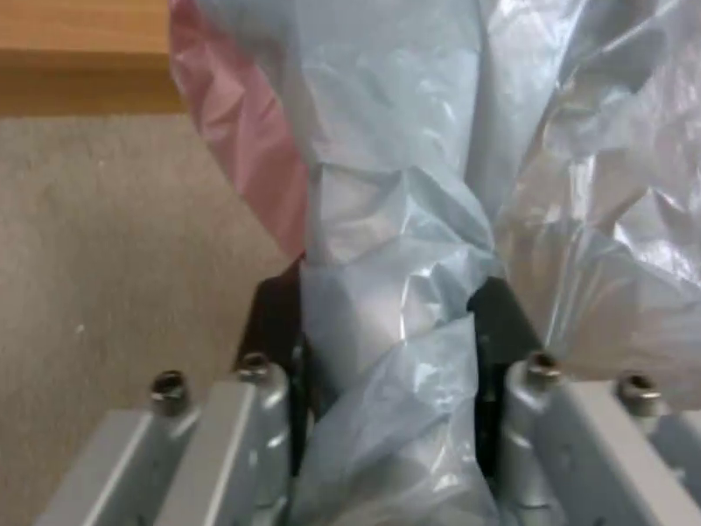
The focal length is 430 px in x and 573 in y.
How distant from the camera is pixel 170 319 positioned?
31.4cm

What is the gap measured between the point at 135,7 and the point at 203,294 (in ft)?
0.543

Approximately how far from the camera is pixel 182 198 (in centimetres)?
34.3

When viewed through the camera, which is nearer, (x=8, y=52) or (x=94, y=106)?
(x=8, y=52)

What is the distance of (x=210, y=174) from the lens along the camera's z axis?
0.358m

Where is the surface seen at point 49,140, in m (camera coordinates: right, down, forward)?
(-0.231, -0.071, 0.319)

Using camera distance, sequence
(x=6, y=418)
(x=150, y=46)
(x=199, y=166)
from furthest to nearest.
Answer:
1. (x=199, y=166)
2. (x=150, y=46)
3. (x=6, y=418)

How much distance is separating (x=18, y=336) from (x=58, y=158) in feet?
0.345

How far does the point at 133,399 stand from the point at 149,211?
0.109m

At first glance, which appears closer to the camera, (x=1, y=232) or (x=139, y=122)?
(x=1, y=232)

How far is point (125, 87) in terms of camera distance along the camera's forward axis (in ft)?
1.092

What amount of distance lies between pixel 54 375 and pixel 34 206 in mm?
96

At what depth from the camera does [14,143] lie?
310 mm

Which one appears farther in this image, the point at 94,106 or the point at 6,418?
the point at 94,106

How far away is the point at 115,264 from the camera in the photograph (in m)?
0.311

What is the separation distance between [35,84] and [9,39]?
1.72 inches

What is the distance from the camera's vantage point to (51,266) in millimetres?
295

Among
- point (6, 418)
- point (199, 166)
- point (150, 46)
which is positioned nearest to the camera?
point (6, 418)

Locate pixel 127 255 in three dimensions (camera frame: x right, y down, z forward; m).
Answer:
(-0.168, -0.005, 0.316)

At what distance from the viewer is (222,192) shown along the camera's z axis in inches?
14.07

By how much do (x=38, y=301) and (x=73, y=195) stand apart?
0.213 ft

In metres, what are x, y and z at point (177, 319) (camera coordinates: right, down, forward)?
(-0.130, 0.031, 0.316)

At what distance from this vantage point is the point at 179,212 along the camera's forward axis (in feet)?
1.113
